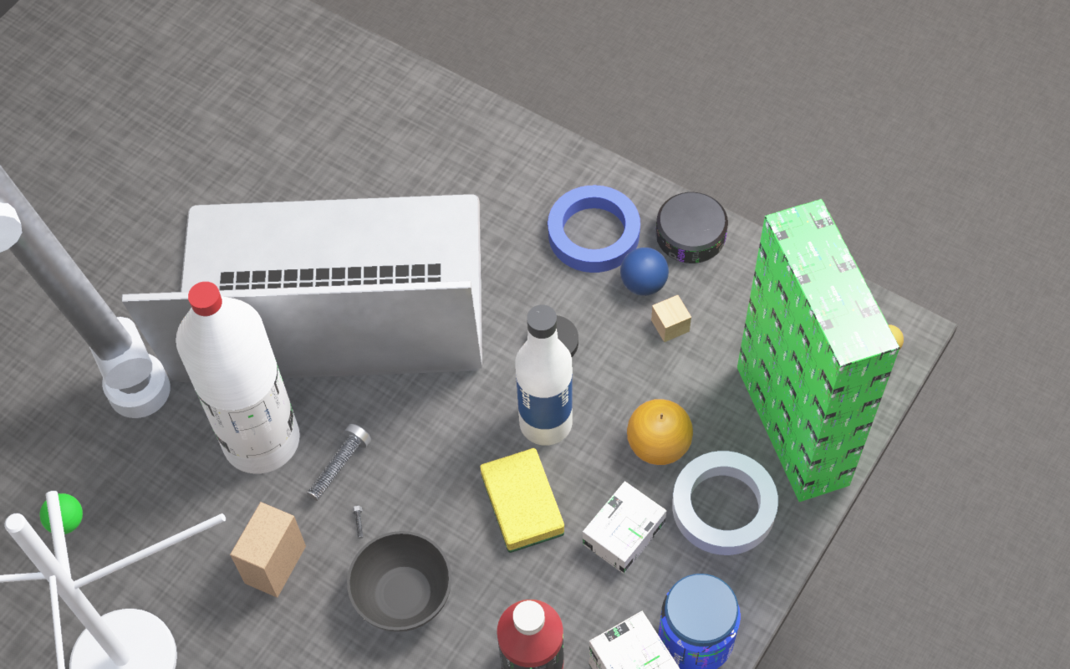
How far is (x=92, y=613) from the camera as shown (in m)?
1.495

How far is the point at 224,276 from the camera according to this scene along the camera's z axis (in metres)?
1.854

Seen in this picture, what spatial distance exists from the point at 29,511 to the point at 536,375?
59.0 cm

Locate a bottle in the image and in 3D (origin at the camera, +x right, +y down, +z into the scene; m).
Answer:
(544, 380), at (0.010, 0.048, 1.621)

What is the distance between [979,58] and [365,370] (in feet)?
5.075

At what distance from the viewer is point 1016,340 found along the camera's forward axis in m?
2.531

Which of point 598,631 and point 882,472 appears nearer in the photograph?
point 598,631

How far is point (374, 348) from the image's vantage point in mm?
1723

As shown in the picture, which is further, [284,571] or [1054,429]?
[1054,429]

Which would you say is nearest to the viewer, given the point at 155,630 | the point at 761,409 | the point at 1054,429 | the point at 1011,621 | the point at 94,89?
the point at 155,630

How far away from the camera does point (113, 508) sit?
1.720 metres

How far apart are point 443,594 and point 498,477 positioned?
144 millimetres

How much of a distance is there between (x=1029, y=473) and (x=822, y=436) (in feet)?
3.209

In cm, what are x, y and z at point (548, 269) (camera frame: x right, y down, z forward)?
(1.7, -7.8, 186.3)

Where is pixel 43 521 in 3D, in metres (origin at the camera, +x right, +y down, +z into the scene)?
(-0.472, 0.179, 1.494)

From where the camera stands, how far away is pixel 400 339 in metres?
1.704

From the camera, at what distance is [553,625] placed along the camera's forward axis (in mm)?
1524

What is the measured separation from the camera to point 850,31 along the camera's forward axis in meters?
2.866
